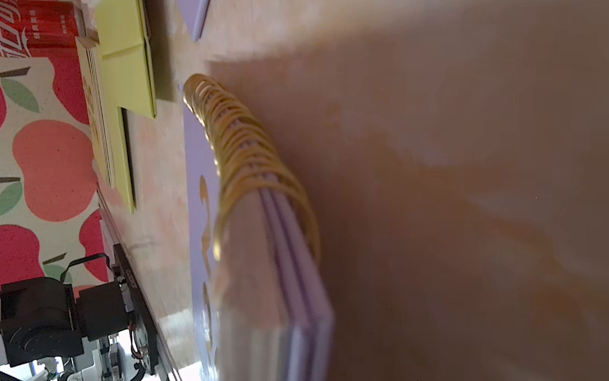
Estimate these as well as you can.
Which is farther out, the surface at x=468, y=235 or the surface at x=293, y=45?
surface at x=293, y=45
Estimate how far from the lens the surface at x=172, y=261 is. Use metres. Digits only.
0.276
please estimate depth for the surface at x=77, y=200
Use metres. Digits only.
0.697
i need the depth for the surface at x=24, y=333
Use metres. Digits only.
0.348
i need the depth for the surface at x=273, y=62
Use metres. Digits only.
0.122
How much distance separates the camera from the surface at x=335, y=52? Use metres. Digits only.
0.100
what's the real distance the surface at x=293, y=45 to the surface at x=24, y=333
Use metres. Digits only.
0.412
